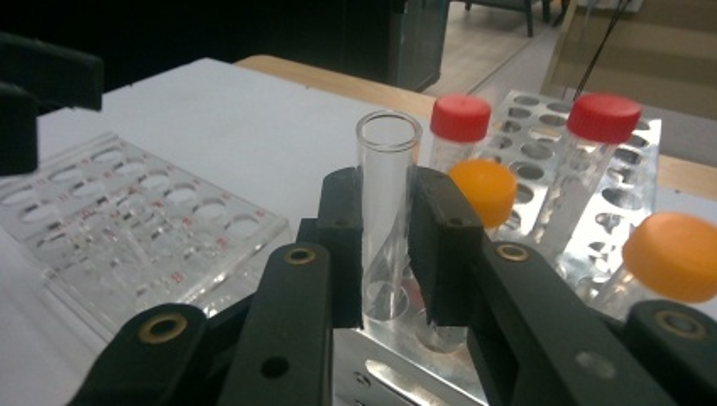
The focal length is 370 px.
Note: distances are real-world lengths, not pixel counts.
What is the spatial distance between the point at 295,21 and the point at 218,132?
3.124ft

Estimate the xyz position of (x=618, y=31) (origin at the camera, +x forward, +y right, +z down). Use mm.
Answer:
(1157, 824, -544)

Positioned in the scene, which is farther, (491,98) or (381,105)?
(491,98)

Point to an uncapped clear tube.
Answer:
(389, 134)

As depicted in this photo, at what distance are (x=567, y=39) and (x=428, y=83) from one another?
2.579ft

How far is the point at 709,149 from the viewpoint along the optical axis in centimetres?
167.7

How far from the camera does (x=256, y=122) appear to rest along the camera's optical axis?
40.3 centimetres

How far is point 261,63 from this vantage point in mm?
593

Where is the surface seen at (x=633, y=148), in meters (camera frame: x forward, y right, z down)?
(0.224, 0.169, -0.034)

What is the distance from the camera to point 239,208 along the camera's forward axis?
18.7 centimetres

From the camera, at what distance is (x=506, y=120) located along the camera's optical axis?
0.253 metres

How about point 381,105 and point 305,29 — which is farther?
point 305,29

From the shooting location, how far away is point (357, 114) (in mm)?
418

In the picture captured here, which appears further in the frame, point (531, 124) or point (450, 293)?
point (531, 124)

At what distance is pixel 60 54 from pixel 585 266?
0.769 ft

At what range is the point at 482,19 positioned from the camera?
136.52 inches

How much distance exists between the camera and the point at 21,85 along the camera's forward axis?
14.8 cm

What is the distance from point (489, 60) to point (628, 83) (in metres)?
1.494
